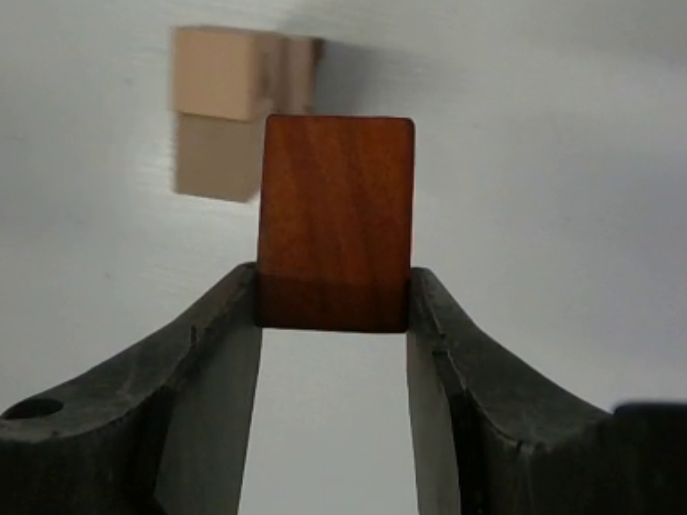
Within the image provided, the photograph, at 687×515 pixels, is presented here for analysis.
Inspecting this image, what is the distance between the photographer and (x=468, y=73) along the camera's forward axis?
1.054 ft

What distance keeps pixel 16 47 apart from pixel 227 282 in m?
0.302

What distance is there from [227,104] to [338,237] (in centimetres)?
12.2

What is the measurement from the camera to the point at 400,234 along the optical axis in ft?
0.459

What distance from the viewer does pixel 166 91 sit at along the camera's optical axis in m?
0.357

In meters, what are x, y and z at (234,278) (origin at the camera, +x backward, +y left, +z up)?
(-0.137, 0.021, -0.004)

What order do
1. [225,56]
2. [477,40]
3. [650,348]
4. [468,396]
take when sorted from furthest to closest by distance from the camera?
[650,348]
[477,40]
[225,56]
[468,396]

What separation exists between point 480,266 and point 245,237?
0.124m

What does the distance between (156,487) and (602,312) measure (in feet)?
1.011

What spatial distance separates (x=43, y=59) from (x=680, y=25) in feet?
1.034

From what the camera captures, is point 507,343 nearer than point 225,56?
No

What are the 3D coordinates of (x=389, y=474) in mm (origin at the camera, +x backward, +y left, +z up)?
(-407, -26, -122)

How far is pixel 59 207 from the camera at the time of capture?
39.5 cm

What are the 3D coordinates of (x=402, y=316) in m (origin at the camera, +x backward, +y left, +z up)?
(-0.140, -0.012, -0.011)

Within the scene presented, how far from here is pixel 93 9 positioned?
0.351 metres

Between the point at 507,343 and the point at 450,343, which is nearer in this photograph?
the point at 450,343

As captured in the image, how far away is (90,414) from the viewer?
7.5cm

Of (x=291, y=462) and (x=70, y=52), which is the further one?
(x=291, y=462)

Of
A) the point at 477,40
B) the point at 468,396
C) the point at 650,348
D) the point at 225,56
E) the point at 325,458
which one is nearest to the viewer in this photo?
the point at 468,396

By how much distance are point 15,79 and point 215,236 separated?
0.138 m

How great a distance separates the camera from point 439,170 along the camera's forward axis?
1.116 feet

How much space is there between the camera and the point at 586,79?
1.019 feet

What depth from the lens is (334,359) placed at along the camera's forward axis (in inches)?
15.33
